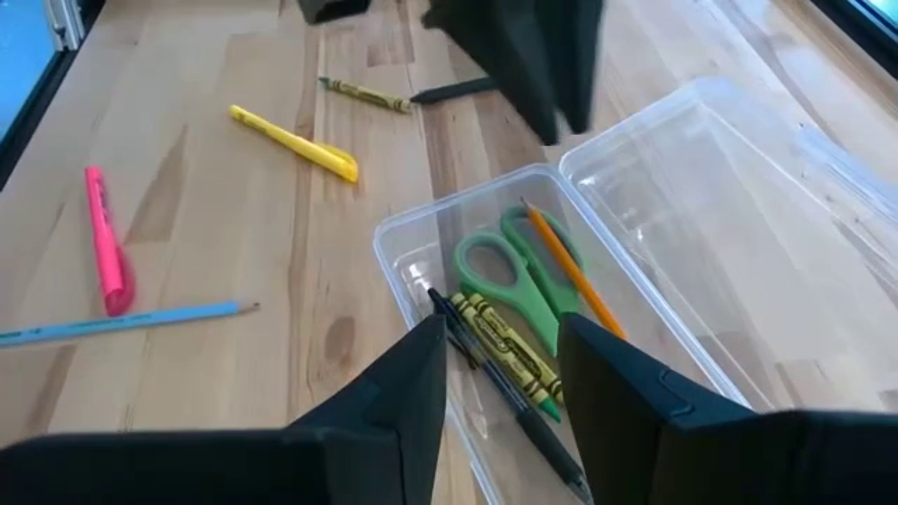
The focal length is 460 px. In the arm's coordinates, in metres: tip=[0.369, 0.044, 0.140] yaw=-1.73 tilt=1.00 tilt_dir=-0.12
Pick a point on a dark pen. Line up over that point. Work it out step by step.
Dark pen: at (528, 418)
Going straight down, the gripper lands at: (495, 468)
Offset right in the image ≈ 0.018 m
Offset up in the image ≈ 0.022 m
Image right, in the arm's axes = (cos(yaw), sin(yaw)) = (cos(-1.73), sin(-1.73)) = (-0.159, -0.987)
Image up, in the arm's axes = (-sin(yaw), cos(yaw)) = (0.987, -0.159)
Move = offset right * image right + offset up * image up = 0.018 * (-0.159, -0.987) + 0.022 * (0.987, -0.159) = (0.019, -0.021) m
New position = tip + move = (0.369, 0.044) + (0.019, -0.021) = (0.388, 0.023) m
Length of the move = sqrt(0.019^2 + (-0.021)^2) = 0.028 m
Already lined up (within 0.02 m)? 0.028 >= 0.02, so no
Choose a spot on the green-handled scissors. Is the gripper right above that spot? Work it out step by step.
Green-handled scissors: at (540, 293)
Going straight down, the gripper lands at: (495, 468)
Offset right in the image ≈ 0.031 m
Offset up in the image ≈ 0.094 m
Image right, in the arm's axes = (cos(yaw), sin(yaw)) = (cos(-1.73), sin(-1.73)) = (-0.159, -0.987)
Image up, in the arm's axes = (-sin(yaw), cos(yaw)) = (0.987, -0.159)
Move = offset right * image right + offset up * image up = 0.031 * (-0.159, -0.987) + 0.094 * (0.987, -0.159) = (0.088, -0.046) m
New position = tip + move = (0.369, 0.044) + (0.088, -0.046) = (0.457, -0.002) m
Length of the move = sqrt(0.088^2 + (-0.046)^2) = 0.099 m
Lined up (within 0.02 m)? 0.099 >= 0.02, so no
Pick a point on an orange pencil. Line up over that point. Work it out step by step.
Orange pencil: at (556, 247)
Going straight down, the gripper lands at: (495, 468)
Offset right in the image ≈ 0.045 m
Offset up in the image ≈ 0.128 m
Image right, in the arm's axes = (cos(yaw), sin(yaw)) = (cos(-1.73), sin(-1.73)) = (-0.159, -0.987)
Image up, in the arm's axes = (-sin(yaw), cos(yaw)) = (0.987, -0.159)
Move = offset right * image right + offset up * image up = 0.045 * (-0.159, -0.987) + 0.128 * (0.987, -0.159) = (0.119, -0.065) m
New position = tip + move = (0.369, 0.044) + (0.119, -0.065) = (0.488, -0.021) m
Length of the move = sqrt(0.119^2 + (-0.065)^2) = 0.136 m
Already lined up (within 0.02 m)? 0.136 >= 0.02, so no
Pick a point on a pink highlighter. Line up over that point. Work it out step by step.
Pink highlighter: at (114, 267)
Going straight down, the gripper lands at: (495, 468)
Offset right in the image ≈ -0.235 m
Offset up in the image ≈ 0.115 m
Image right, in the arm's axes = (cos(yaw), sin(yaw)) = (cos(-1.73), sin(-1.73)) = (-0.159, -0.987)
Image up, in the arm's axes = (-sin(yaw), cos(yaw)) = (0.987, -0.159)
Move = offset right * image right + offset up * image up = -0.235 * (-0.159, -0.987) + 0.115 * (0.987, -0.159) = (0.151, 0.214) m
New position = tip + move = (0.369, 0.044) + (0.151, 0.214) = (0.520, 0.258) m
Length of the move = sqrt(0.151^2 + 0.214^2) = 0.262 m
Already lined up (within 0.02 m)? 0.262 >= 0.02, so no
